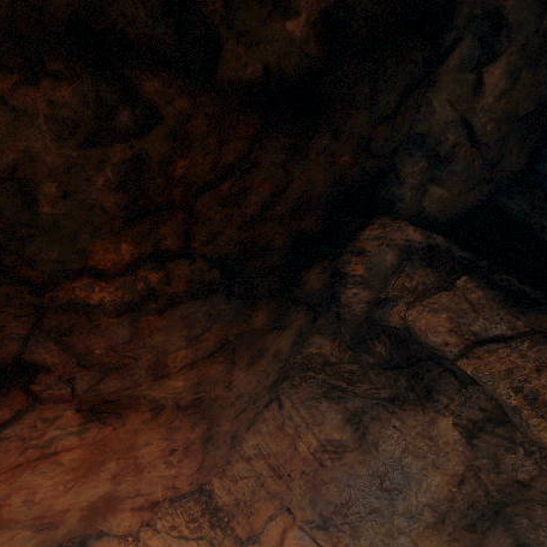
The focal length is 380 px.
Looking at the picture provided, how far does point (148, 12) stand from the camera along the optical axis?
2322 millimetres

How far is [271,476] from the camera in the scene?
6839 mm

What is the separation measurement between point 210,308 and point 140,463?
336cm

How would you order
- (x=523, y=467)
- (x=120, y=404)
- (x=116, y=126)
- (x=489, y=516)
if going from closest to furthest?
1. (x=116, y=126)
2. (x=120, y=404)
3. (x=523, y=467)
4. (x=489, y=516)

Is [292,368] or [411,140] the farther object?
[292,368]

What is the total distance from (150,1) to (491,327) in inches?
156

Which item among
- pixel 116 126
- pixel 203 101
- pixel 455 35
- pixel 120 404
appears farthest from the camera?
pixel 120 404

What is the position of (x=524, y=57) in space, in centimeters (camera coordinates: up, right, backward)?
(183, 212, -346)

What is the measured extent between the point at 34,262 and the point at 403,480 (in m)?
5.69

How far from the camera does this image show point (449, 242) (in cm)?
429

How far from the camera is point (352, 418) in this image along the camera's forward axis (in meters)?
6.18

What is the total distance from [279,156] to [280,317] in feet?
7.66

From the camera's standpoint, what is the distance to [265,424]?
665cm

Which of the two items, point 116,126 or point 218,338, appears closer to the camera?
point 116,126

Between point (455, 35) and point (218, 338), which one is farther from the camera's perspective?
point (218, 338)

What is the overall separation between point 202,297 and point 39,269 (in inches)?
58.8

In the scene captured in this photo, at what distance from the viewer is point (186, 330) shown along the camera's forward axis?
4015 mm

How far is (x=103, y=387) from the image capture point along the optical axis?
3.98m

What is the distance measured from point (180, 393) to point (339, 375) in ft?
7.40

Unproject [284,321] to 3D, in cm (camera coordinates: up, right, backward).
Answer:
(-66, 13, -517)

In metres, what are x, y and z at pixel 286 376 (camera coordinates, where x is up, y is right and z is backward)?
(-1.68, 0.20, -6.14)

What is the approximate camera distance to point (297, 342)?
562 cm

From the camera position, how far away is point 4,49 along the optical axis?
2088 mm
